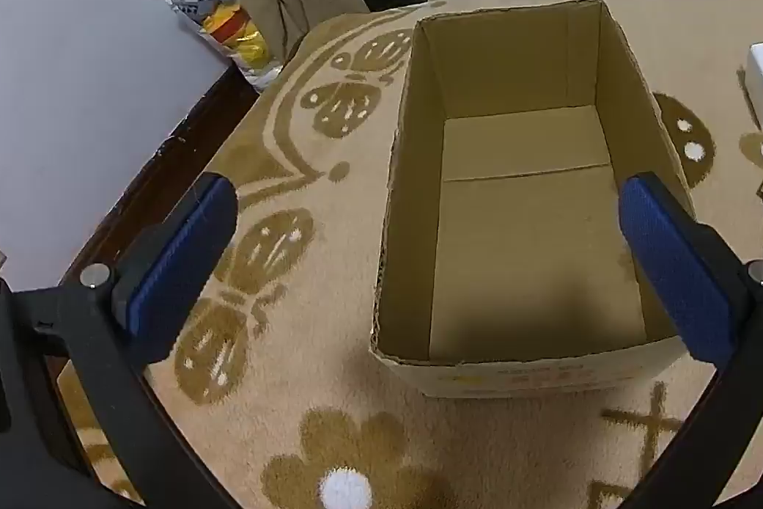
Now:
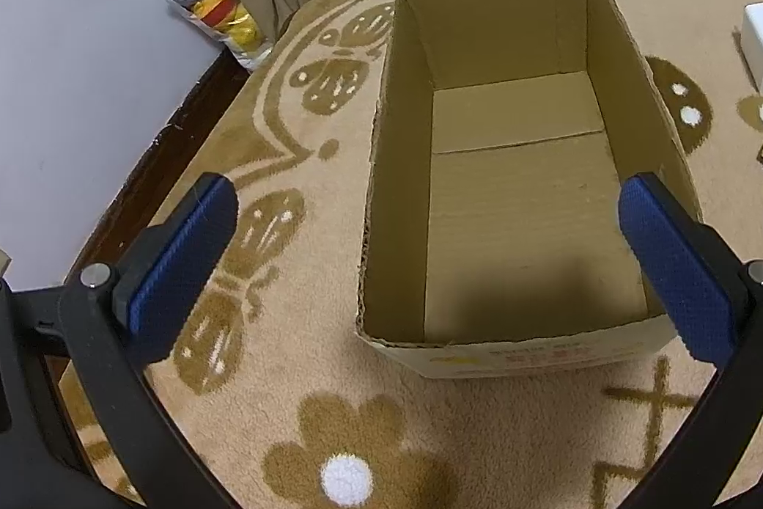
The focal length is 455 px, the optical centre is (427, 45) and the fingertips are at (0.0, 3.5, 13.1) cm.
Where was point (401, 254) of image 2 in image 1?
[412, 276]
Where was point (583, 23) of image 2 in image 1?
[593, 59]
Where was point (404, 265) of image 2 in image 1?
[414, 287]
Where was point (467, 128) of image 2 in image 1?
[476, 157]
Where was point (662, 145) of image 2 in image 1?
[666, 170]
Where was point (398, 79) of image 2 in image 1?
[414, 106]
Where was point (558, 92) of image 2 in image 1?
[567, 125]
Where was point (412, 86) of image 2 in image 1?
[426, 113]
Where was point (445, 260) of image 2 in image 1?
[451, 283]
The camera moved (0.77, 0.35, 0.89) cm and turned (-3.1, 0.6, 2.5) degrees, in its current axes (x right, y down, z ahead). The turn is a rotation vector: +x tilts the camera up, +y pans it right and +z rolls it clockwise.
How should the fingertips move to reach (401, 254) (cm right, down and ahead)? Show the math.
In image 1: (412, 276)
Lens distortion: large, but it mostly cancels out here
Without the rotation = (412, 276) rotated by (3.1, -0.6, -2.5) degrees = (417, 246)
Parallax in x = 417 - 401 = 16 px
Pixels from centre = 417 - 427 = -10 px
Depth = (focal length * move right - pixels from centre * move ahead) / parallax = (455 * 0.77 - (-10) * 0.89) / 16 = (350.35 - (-8.9)) / 16 = 359.25 / 16 = 22.5 cm
Right of the camera ≈ -1.4 cm
Down from the camera ≈ 11.2 cm
Offset = (right, down, depth) - fingertips = (-1.4, 11.2, 22.5) - (0.0, 3.5, 13.1) = (-1.4, 7.7, 9.4) cm
Between the fingers? no
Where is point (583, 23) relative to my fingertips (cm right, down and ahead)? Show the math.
In image 1: (593, 59)
Lens distortion: small
Without the rotation = (593, 59) rotated by (3.1, -0.6, -2.5) degrees = (588, 27)
Parallax in x = 588 - 583 = 5 px, too small to triangulate
Depth ≈ 33.7 cm
Right of the camera ≈ 12.0 cm
Down from the camera ≈ -1.8 cm
Offset = (right, down, depth) - fingertips = (12.0, -1.8, 33.7) - (0.0, 3.5, 13.1) = (12.0, -5.3, 20.6) cm
Between the fingers? no
